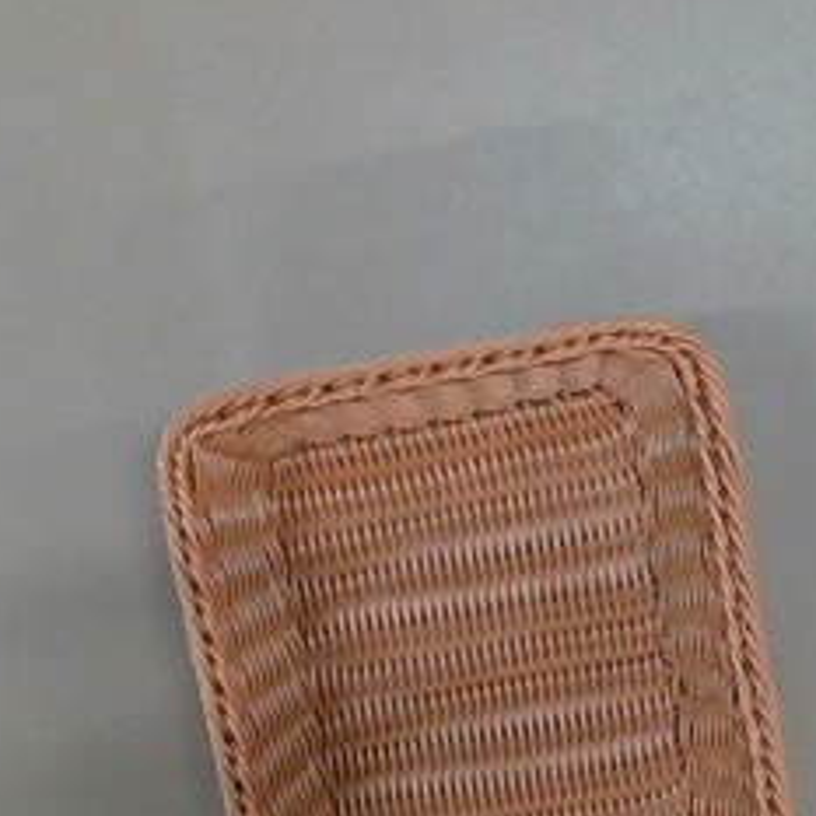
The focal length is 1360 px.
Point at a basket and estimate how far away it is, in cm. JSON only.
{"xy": [460, 565], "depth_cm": 63.0}
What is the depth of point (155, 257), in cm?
62.3
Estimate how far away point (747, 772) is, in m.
0.583
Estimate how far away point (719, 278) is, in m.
0.616
